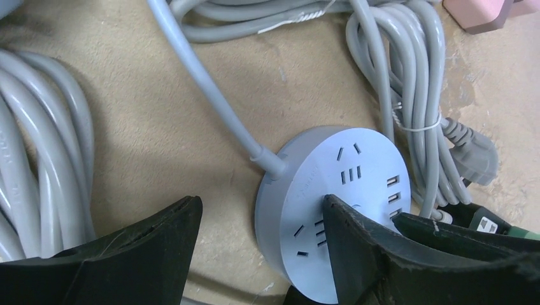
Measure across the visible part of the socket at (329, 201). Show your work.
Physical size ≈ 10.5 cm
Edges: (273, 269), (384, 136)
Size in pixels = √((384 − 273)² + (269 − 136)²) = 173 px
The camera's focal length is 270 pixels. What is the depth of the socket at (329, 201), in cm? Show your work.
Depth = focal length × physical size ÷ size in pixels = 270 × 10.5 ÷ 173 = 16.4 cm
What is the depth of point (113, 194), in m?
0.134
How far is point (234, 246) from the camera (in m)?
0.169
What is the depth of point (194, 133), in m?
0.147
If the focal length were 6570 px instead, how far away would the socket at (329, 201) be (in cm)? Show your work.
Depth = focal length × physical size ÷ size in pixels = 6570 × 10.5 ÷ 173 = 398.8 cm
